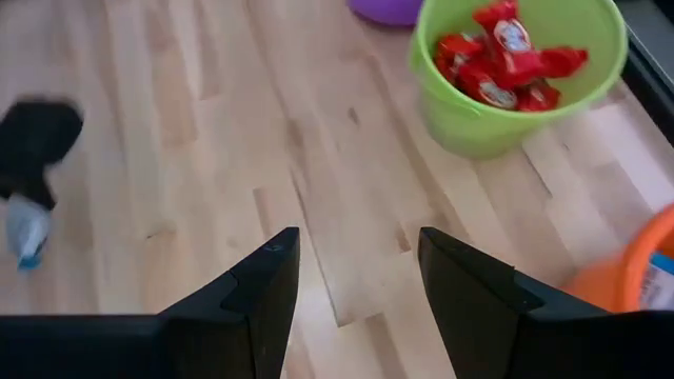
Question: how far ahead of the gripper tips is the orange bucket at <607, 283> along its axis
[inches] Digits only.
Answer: 3.0

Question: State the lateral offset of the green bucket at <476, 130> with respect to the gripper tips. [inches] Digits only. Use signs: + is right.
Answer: 4.0

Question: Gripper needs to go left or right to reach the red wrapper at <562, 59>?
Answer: right

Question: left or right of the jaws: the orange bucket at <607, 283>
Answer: right

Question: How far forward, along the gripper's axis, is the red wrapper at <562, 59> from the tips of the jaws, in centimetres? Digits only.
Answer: 19.9

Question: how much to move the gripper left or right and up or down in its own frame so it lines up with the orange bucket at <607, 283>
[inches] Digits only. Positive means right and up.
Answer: 6.0, -2.7

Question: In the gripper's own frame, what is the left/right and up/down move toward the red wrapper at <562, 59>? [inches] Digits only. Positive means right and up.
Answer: 6.8, 2.2

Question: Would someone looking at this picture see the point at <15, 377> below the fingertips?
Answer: yes

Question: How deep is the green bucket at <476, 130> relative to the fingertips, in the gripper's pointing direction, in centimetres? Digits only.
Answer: 17.5

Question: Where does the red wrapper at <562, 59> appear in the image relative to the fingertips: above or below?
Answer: above

